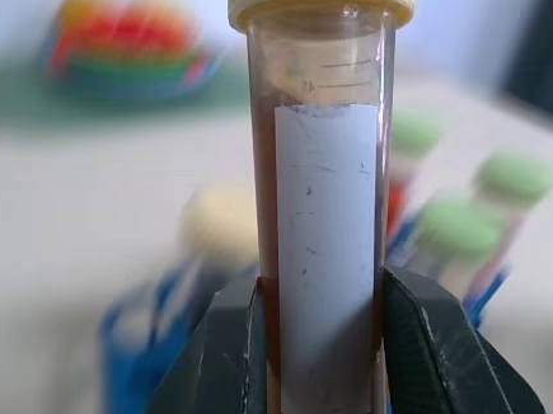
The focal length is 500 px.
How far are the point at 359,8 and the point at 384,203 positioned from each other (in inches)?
1.27

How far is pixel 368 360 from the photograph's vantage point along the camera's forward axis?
90 mm

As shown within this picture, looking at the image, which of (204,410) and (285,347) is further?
(285,347)

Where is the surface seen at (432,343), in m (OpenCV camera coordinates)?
(0.021, 0.019, 0.068)

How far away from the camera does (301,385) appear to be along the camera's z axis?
8.9cm

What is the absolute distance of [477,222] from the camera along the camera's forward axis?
21.4 centimetres

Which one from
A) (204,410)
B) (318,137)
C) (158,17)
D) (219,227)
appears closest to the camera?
(204,410)

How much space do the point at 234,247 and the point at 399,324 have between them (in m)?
0.114

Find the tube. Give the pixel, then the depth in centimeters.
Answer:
[320,189], 8.2 centimeters

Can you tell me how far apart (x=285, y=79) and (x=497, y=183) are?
20.1 cm

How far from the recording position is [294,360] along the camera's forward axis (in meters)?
0.089

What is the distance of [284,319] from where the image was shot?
0.088 meters

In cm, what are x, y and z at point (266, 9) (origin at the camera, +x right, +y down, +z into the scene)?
(-0.2, -3.2, 8.3)

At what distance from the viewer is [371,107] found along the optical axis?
0.083 m

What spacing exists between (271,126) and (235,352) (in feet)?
0.124

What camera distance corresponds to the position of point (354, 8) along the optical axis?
0.266 feet

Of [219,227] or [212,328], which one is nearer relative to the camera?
[212,328]

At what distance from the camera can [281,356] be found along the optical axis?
0.090 m
